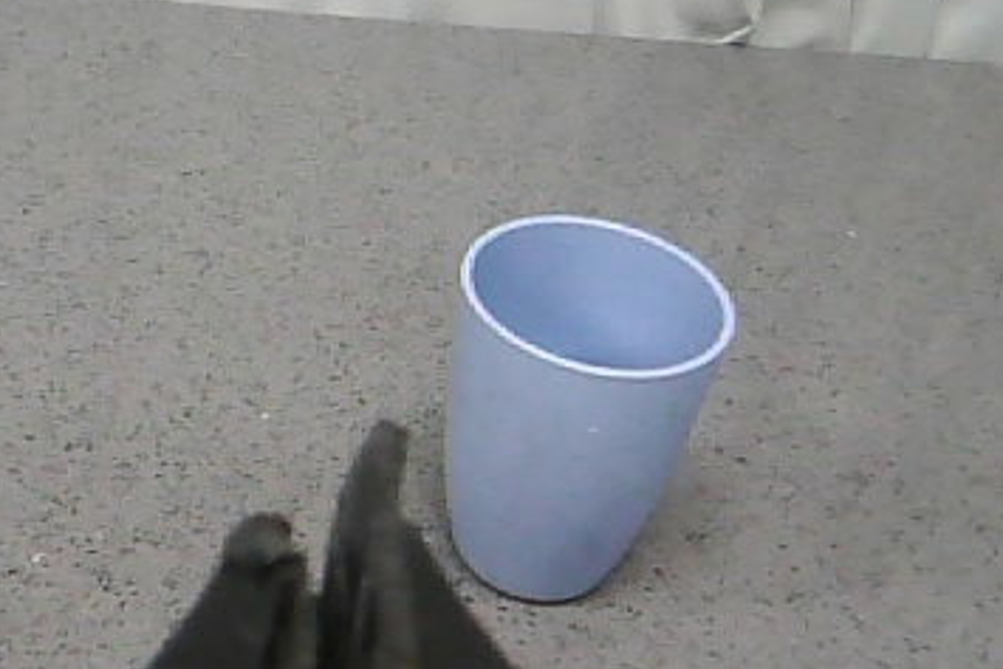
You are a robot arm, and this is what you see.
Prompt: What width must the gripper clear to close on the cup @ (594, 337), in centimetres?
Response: 7.0 cm

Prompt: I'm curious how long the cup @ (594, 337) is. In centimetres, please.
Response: 12.0 cm

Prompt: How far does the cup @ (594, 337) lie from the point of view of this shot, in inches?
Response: 17.7 in

